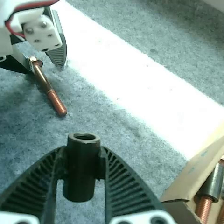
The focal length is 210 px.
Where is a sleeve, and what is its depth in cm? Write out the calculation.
Location: (83, 175)
Endpoints: (80, 202), (88, 133)
Size in pixels = √((88 − 80)² + (202 − 133)²) = 69 px
Physical size ≈ 4.2 cm
Depth = focal length × physical size / size in pixels = 210 × 4.2 / 69 = 12.8 cm
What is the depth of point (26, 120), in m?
0.213
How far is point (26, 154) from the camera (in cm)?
19.8
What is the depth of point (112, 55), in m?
0.274
